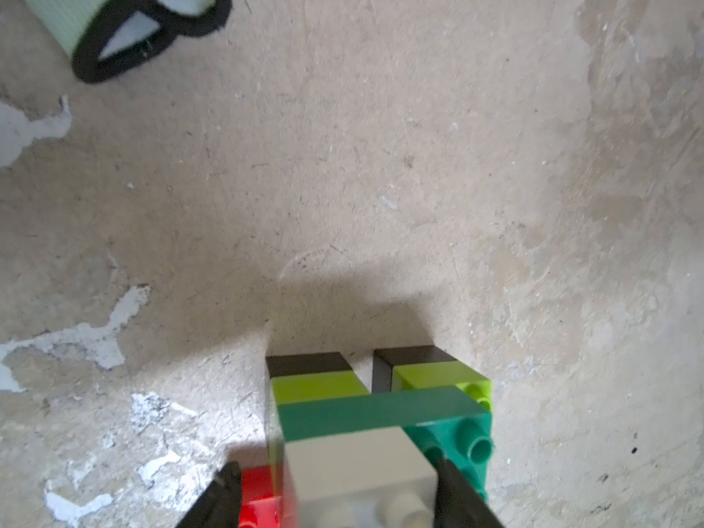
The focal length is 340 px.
Give the two-axis move, ignoring depth, that centers the gripper on the white brick at (358,480). Reply in plain English.
=> For the TCP to aim directly at the white brick at (358,480), the required in-plane correction is 0.4 cm to the right and 1.9 cm up.
